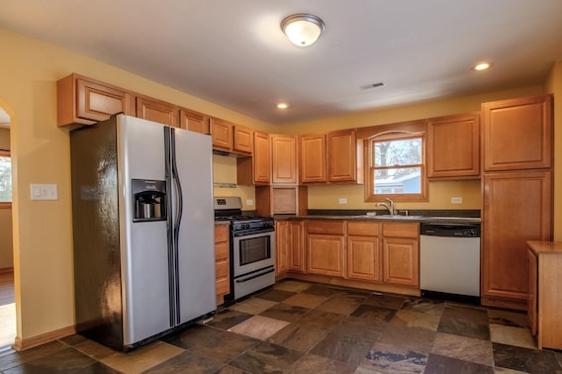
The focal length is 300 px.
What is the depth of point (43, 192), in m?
2.42
